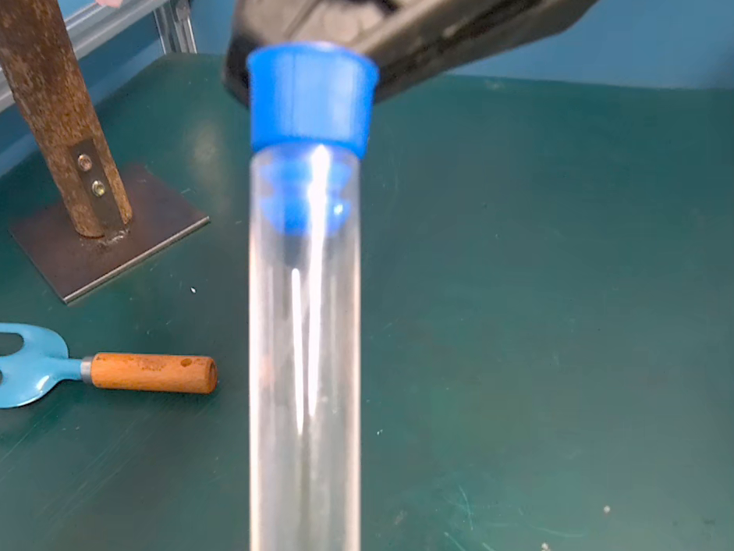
- From the camera, how far is the stopper at (309, 101)? Answer in inches. Return JSON.
- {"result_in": 2.6}
- Work out how far the point at (107, 421) is from the camera's viewpoint. Answer in inches. Return JSON.
- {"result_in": 11.8}
- Less than 20 inches from the camera: is that where the point at (196, 469) is? Return JSON.
- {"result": true}
- What's the distance to the point at (27, 419) from the camera position? Answer in inches. Return JSON.
- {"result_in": 11.8}
- Camera distance of the point at (521, 335)? Answer in inches. Return JSON.
- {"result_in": 13.7}
- Distance of the point at (430, 351) from the lens? Answer in inches. Return JSON.
- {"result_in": 13.3}
- What depth would a depth sensor at the camera report for the point at (276, 76)? Answer in inches. Return JSON.
- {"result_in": 2.6}
